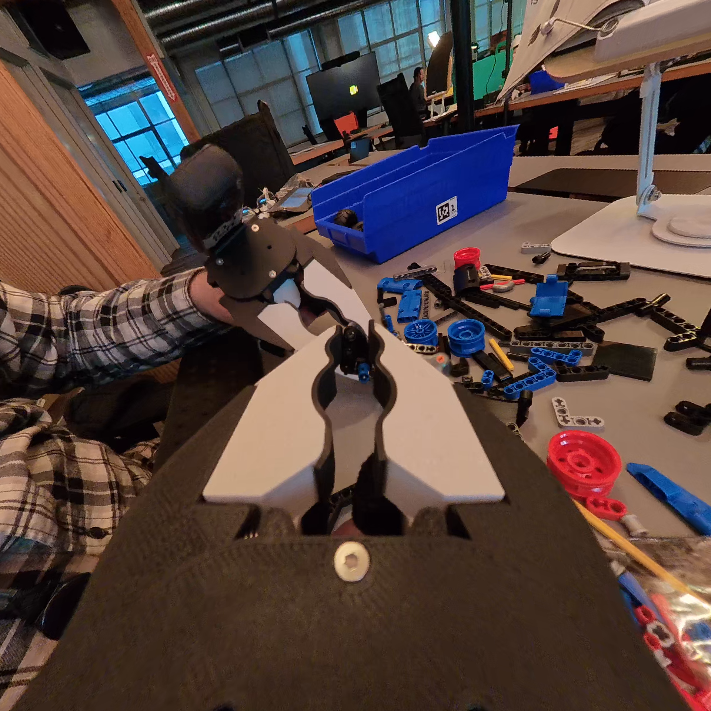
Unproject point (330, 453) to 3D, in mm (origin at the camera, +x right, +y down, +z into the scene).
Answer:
(-6, 24, 74)

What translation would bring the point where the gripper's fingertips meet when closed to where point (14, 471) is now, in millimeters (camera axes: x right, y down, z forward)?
(-219, 89, 39)

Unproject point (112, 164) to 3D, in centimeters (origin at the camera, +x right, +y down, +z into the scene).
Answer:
(-348.3, -273.1, 426.7)

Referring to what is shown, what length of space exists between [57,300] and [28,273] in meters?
0.304

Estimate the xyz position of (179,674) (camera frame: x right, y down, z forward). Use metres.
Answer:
(-0.023, 0.041, 0.038)

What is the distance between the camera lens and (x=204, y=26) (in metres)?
4.614

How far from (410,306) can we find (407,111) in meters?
2.616

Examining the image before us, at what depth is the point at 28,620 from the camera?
0.555 feet

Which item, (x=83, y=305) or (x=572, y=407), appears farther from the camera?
(x=83, y=305)

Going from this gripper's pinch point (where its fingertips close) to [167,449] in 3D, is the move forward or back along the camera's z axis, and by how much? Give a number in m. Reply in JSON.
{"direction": "forward", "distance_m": 0.104}

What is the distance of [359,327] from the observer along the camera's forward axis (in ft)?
0.470

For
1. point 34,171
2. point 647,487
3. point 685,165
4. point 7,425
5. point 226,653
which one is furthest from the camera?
point 34,171

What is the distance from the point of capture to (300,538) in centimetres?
5.2

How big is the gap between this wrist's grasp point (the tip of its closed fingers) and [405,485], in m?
0.095

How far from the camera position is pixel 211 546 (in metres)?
0.055

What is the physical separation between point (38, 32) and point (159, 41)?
1.453 m

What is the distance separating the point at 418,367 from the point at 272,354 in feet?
0.928

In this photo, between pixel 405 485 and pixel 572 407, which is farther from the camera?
pixel 572 407

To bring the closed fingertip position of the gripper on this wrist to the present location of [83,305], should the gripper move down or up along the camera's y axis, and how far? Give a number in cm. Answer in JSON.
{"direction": "up", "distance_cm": 4.3}

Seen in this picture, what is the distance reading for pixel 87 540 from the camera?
0.688ft

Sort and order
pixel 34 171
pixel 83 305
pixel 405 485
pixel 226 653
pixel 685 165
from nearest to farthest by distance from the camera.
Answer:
pixel 226 653 → pixel 405 485 → pixel 83 305 → pixel 685 165 → pixel 34 171

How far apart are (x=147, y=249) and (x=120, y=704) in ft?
17.423

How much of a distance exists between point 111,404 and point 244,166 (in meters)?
0.889

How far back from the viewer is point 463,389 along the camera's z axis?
0.094m

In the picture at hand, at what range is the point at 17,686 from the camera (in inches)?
6.20

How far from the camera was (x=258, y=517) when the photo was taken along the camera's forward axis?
0.062 m

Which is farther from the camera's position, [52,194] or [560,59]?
[52,194]
